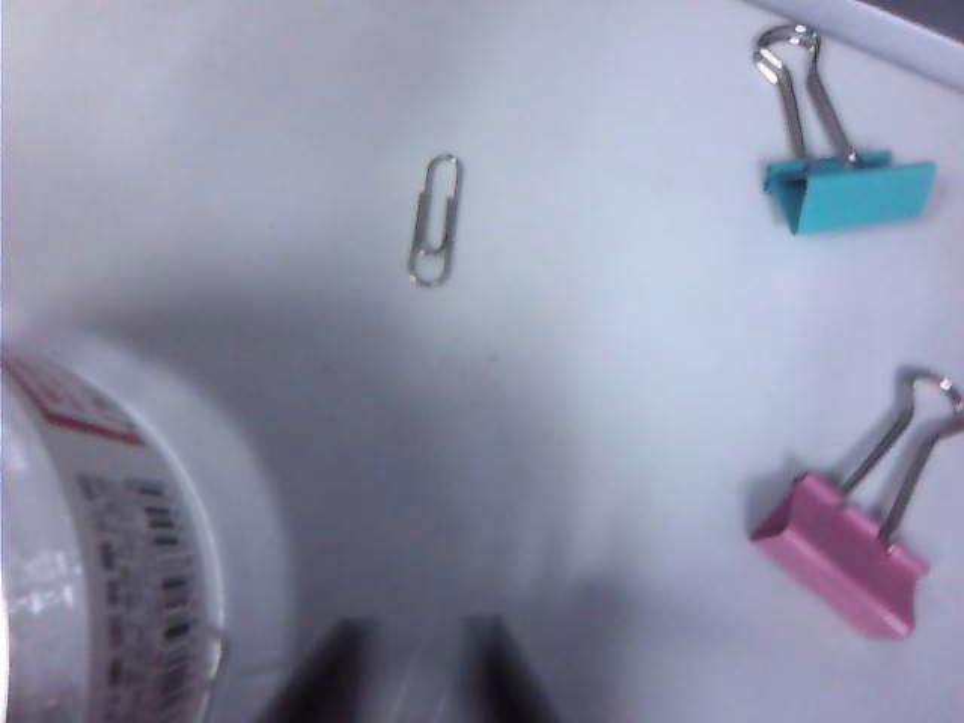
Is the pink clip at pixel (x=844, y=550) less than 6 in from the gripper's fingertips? Yep.
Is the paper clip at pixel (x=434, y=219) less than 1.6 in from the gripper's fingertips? Nope.
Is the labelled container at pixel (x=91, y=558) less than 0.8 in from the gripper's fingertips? Nope.
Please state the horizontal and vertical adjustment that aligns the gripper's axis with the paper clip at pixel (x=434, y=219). Left: 0.1 in, up: 1.3 in.
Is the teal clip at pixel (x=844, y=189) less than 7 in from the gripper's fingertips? Yep.
